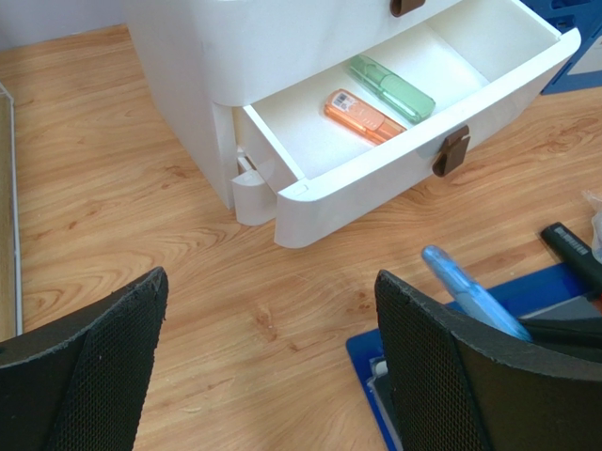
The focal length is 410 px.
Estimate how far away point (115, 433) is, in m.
0.101
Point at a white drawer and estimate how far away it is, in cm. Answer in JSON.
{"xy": [482, 55], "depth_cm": 35.7}
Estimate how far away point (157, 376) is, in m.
0.334
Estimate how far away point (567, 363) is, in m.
0.071
